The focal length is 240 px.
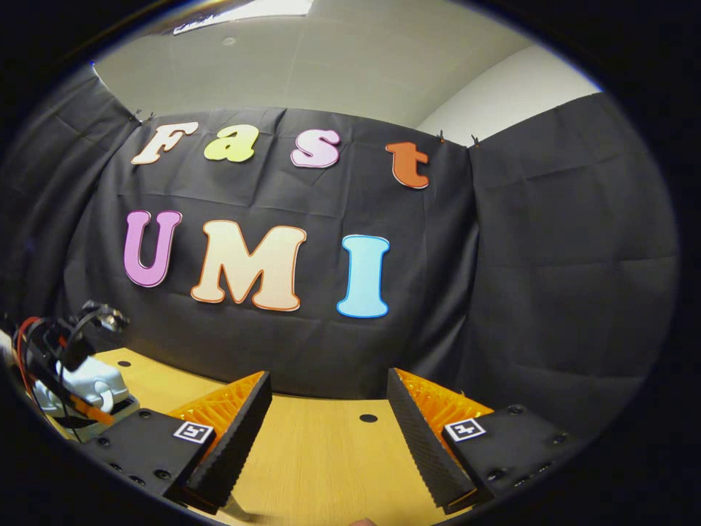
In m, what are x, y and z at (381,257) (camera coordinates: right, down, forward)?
(0.108, -0.022, 0.804)

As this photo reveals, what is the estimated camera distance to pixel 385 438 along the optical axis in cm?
45.9

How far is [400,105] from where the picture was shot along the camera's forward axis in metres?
1.748

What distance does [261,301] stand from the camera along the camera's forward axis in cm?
68.7

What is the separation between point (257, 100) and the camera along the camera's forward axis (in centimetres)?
165.0

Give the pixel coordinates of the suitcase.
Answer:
(87, 383)

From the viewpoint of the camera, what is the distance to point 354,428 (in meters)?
0.509

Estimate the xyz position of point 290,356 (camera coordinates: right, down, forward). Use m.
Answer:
(-0.190, 0.343, 0.678)

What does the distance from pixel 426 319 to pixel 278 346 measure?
21.09 inches

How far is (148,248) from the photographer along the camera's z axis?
608 millimetres

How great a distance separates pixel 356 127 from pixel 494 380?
129.7 centimetres

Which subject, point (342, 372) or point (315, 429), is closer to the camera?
point (315, 429)

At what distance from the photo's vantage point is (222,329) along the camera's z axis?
640 mm

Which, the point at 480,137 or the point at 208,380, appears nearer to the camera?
the point at 208,380

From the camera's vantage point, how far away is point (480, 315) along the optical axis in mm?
799

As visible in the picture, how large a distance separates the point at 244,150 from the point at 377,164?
0.547 metres

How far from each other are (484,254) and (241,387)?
987 millimetres

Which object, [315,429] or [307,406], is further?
[307,406]
